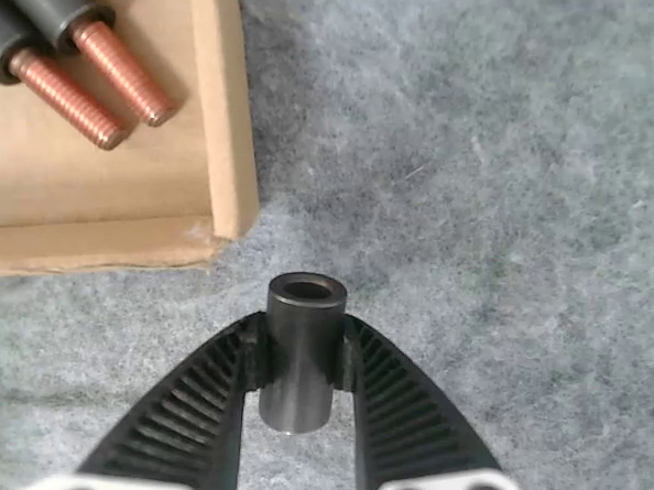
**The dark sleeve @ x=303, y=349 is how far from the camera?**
approx. 11.6cm

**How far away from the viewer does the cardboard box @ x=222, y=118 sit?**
approx. 10.9cm

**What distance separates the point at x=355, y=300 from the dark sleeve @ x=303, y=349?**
approx. 3.9cm

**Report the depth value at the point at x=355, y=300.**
approx. 15.1cm

